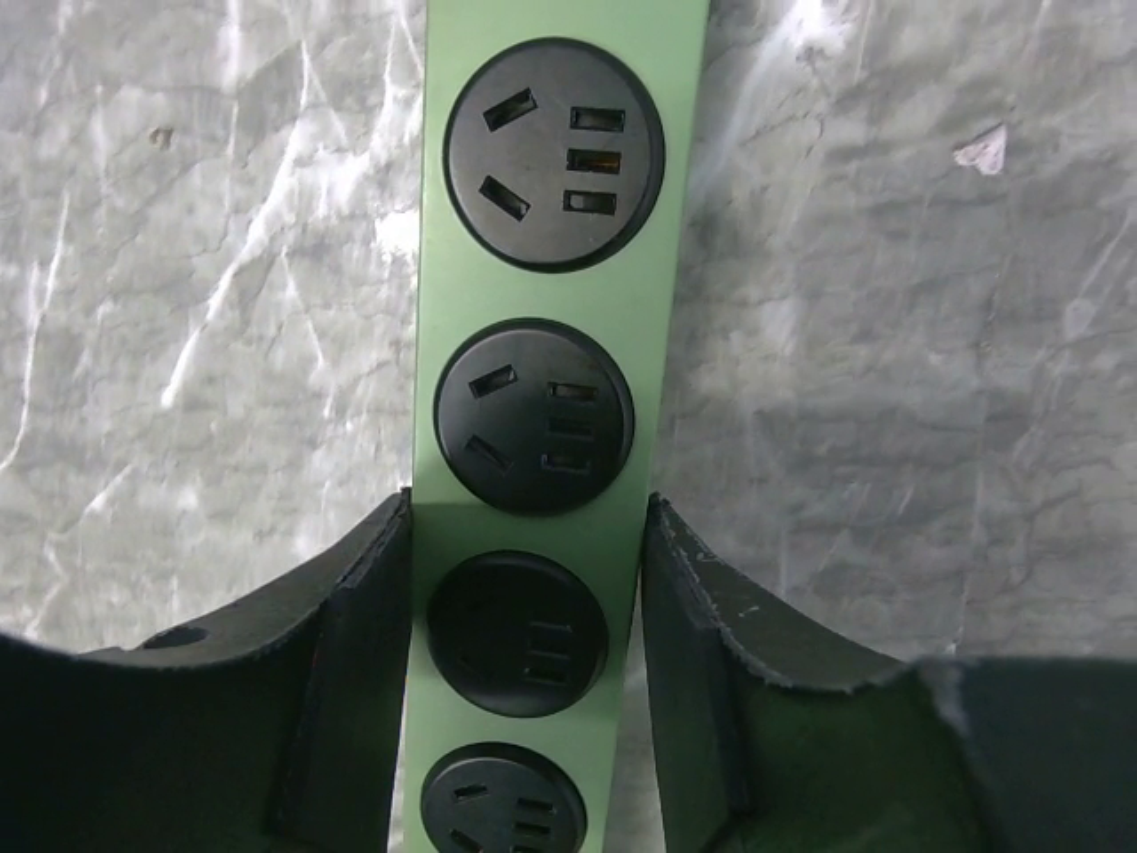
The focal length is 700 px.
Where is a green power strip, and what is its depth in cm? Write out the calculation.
Position in the image: (601, 283)
Opposite edges: (416, 422), (656, 429)
Apparent size = √((656 - 416)² + (429 - 422)²) = 240 px
True size ≈ 4.3 cm
Distance from the camera = focal length · true size / apparent size = 700 · 4.3 / 240 = 12.5 cm
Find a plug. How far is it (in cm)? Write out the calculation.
Position in the image: (555, 132)
Opposite edges: (555, 39), (555, 271)
Apparent size = 271 - 39 = 232 px
True size ≈ 3.5 cm
Distance from the camera = focal length · true size / apparent size = 700 · 3.5 / 232 = 10.6 cm
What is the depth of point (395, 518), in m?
0.12
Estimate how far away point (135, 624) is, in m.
0.21
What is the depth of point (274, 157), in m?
0.16
